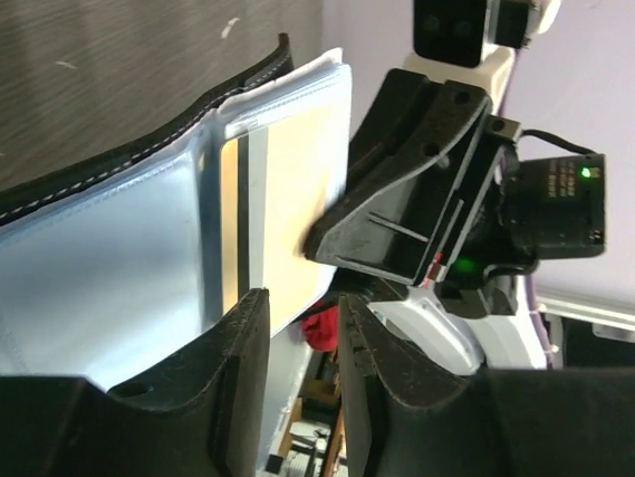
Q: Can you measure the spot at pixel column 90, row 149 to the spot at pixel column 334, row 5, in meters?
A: 0.466 meters
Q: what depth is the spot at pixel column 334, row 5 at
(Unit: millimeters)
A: 594 millimeters
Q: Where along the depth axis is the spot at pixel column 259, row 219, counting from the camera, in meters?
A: 0.155 meters
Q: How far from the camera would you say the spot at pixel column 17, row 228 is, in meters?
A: 0.096 meters
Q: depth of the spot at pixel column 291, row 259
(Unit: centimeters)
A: 18.0 centimeters
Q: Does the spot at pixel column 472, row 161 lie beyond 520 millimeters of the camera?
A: no
